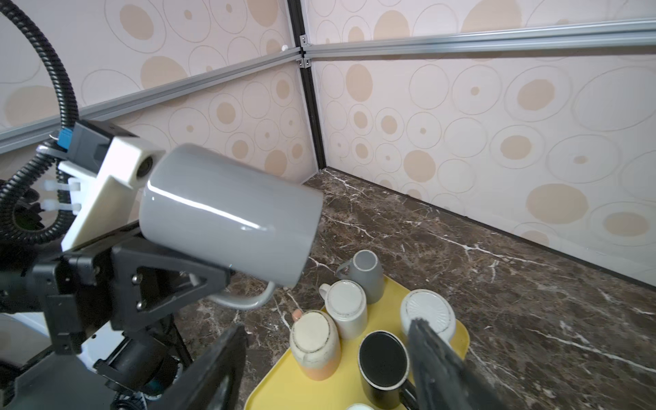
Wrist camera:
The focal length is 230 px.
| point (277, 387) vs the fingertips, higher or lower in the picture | lower |
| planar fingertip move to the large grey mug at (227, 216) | left: 6.9 cm, up: 0.6 cm |
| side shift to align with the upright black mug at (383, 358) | right: 9.1 cm |
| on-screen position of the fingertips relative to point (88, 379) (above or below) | above |
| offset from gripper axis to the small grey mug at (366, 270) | right: 8.3 cm, down: 24.2 cm |
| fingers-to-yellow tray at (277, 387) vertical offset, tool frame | down: 39.9 cm |
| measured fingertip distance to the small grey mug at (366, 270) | 39.5 cm |
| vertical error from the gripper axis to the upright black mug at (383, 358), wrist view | down: 28.1 cm |
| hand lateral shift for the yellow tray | left: 9.2 cm |
